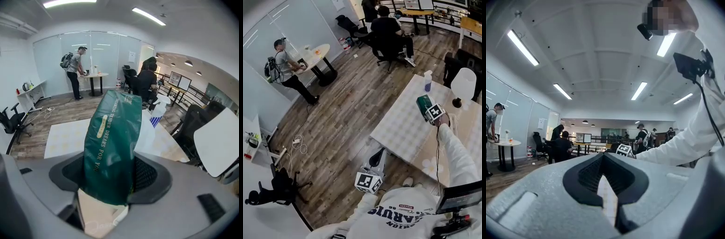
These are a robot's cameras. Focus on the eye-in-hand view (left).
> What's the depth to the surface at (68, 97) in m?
2.23 metres.
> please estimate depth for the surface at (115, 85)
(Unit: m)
3.26 metres.
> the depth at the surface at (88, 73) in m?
2.00 metres.
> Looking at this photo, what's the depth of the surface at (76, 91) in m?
1.94 metres.
